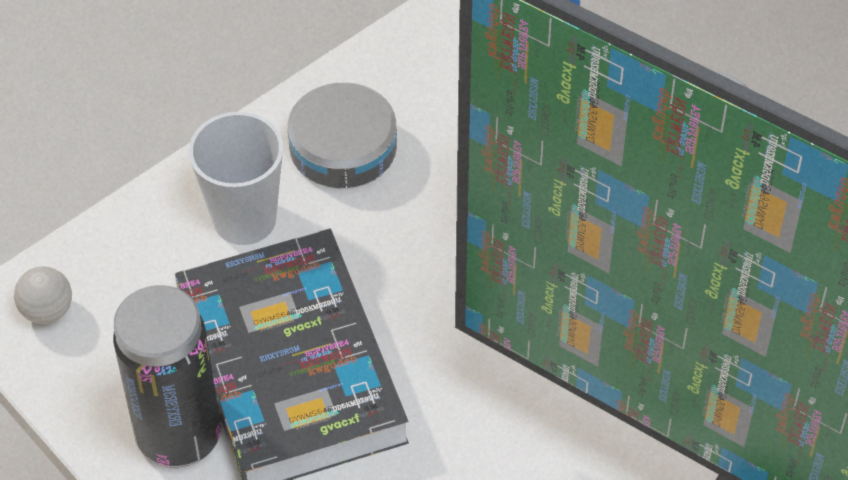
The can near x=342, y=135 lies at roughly 5.5 ft from the camera.
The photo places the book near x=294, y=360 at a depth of 5.1 ft.
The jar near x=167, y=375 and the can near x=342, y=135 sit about 1.0 ft from each other.
